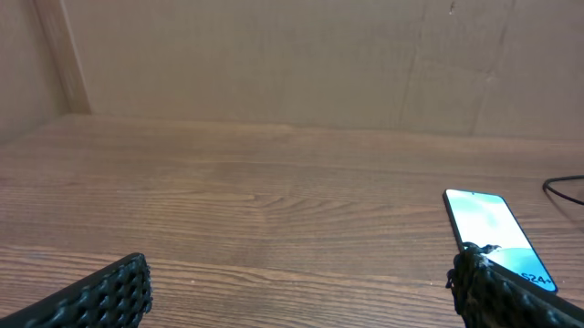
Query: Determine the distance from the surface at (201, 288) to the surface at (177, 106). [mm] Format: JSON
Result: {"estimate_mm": 458}
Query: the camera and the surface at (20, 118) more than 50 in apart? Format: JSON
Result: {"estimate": false}
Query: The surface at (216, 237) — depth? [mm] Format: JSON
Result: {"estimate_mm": 340}
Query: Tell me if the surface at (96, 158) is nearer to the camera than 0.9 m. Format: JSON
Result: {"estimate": true}
